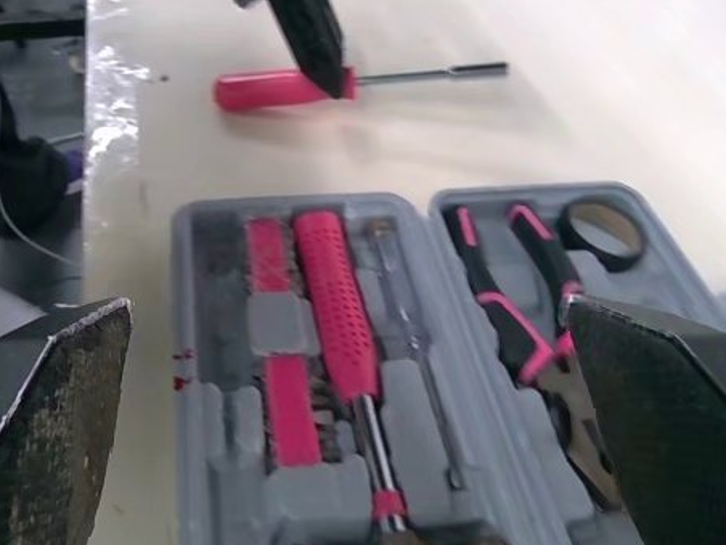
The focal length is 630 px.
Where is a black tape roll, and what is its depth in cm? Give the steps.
Pixel: (596, 227)
Edge pixels: (562, 210), (643, 254)
Size in the image = sqrt((643 - 562)^2 + (254 - 210)^2) = 92 px
Actual size: about 4.2 cm
Depth = focal length * actual size / size in the image = 630 * 4.2 / 92 = 28.8 cm
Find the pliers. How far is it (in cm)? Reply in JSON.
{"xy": [546, 367], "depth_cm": 25.1}
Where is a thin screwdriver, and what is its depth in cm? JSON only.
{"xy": [267, 87], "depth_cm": 37.2}
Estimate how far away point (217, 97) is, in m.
0.378
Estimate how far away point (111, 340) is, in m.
0.093
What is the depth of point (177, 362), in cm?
24.8
